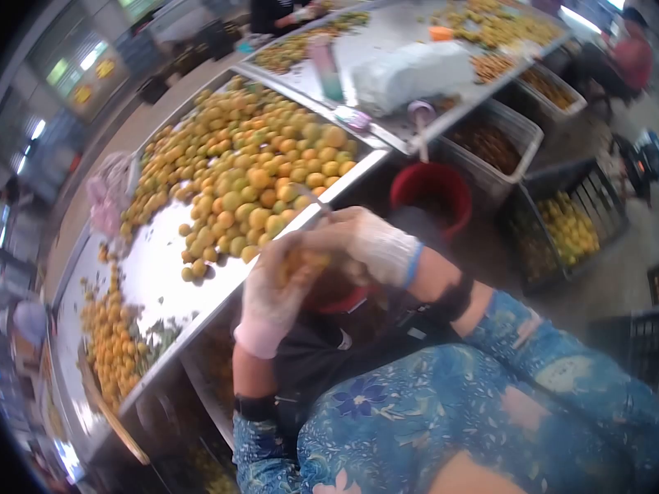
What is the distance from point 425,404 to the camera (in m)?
0.19

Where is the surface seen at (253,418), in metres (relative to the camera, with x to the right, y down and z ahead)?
(-0.099, 0.210, 0.252)

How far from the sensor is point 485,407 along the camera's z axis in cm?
15.9

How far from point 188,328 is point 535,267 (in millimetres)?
1036

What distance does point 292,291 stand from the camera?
0.28m

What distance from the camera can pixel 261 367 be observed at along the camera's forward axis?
0.27m

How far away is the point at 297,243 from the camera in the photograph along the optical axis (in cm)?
29.2

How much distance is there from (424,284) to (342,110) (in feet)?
1.69

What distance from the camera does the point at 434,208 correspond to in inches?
35.85

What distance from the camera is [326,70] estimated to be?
0.61 metres

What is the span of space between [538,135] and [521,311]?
0.80m

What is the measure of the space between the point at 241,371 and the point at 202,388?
0.62 m

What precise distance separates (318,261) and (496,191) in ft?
2.42

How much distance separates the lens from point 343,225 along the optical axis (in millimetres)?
285

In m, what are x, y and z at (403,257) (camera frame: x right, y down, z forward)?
(0.078, 0.011, 0.262)

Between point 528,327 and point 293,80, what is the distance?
3.341 feet

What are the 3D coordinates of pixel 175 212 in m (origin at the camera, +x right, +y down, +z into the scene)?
(-0.516, -0.111, 0.736)

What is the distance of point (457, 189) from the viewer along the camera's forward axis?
808mm
